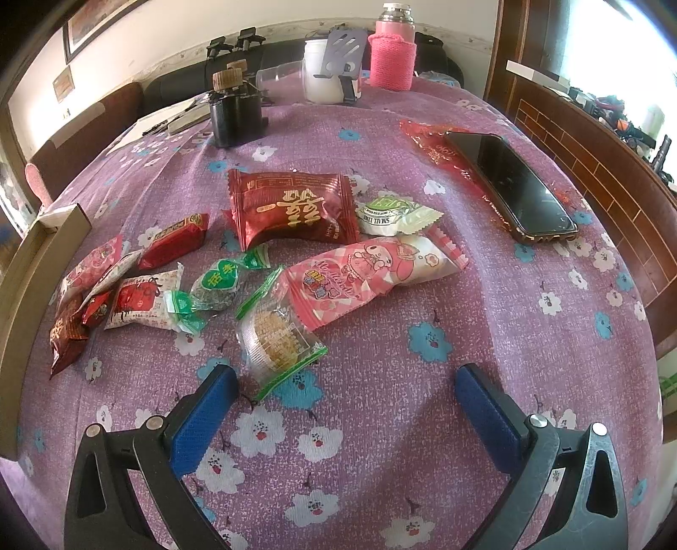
Q: How big is the depth gap between pixel (x=468, y=243) and pixel (x=172, y=462)?
A: 105 millimeters
Q: How far away from the viewer does pixel (x=229, y=293) sit?
A: 129 millimeters
Q: Is pixel (x=533, y=335) farther from the camera than pixel (x=249, y=116), or is it the other way around?
A: Pixel (x=249, y=116)
Q: distance from camera to pixel (x=548, y=411)?
A: 98 millimeters
Q: Pixel (x=356, y=186) is how far from the camera?
A: 187 millimeters
